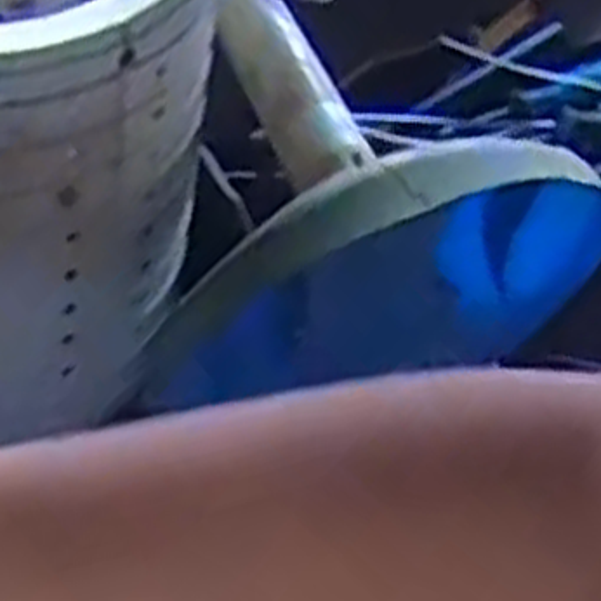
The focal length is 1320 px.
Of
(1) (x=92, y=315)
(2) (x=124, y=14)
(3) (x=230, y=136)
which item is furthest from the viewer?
(3) (x=230, y=136)

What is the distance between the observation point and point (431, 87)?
104.6 centimetres

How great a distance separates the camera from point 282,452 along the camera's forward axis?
1.023 feet

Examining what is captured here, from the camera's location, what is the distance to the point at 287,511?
313 mm

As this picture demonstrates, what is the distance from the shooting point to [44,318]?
73.7cm

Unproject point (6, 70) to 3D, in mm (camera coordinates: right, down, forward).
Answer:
(-135, -106, 604)

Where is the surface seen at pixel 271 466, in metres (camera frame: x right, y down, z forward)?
(-0.007, 0.039, 0.310)

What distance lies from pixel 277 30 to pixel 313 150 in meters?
0.072

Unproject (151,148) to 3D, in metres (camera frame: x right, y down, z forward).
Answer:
(-0.080, -0.082, 0.710)

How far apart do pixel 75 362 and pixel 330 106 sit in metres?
0.212

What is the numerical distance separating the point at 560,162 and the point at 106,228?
248mm

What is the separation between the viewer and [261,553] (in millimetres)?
318

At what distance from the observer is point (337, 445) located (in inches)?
12.40

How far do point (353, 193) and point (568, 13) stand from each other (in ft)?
1.711

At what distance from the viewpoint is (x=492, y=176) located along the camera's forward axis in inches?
26.55

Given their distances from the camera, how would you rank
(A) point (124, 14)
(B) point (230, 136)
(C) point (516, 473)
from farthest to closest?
(B) point (230, 136) → (A) point (124, 14) → (C) point (516, 473)

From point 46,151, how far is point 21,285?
0.091m

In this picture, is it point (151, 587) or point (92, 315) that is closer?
point (151, 587)

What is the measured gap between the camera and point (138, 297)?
789 millimetres

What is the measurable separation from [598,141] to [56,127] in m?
0.476

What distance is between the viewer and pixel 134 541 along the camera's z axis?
1.029 ft

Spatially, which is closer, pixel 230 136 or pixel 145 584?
pixel 145 584

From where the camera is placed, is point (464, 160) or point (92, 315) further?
point (92, 315)
